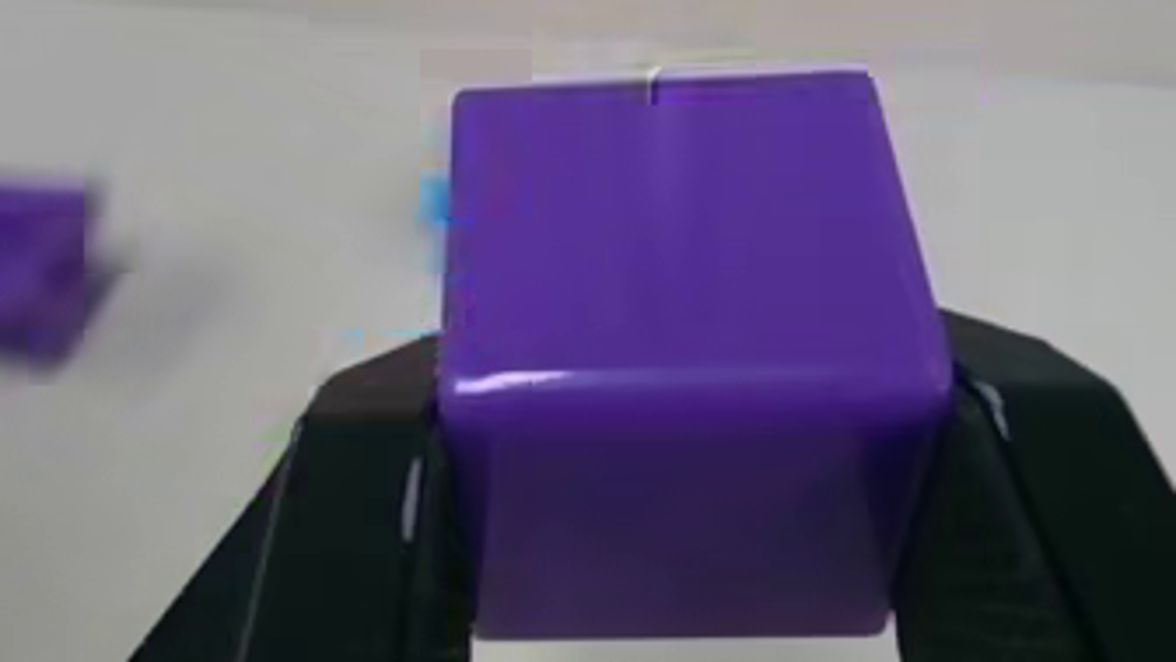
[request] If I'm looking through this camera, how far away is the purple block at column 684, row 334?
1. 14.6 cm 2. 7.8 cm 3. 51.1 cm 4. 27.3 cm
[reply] 2
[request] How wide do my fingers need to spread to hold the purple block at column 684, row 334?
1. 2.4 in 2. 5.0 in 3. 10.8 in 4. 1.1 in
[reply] 4
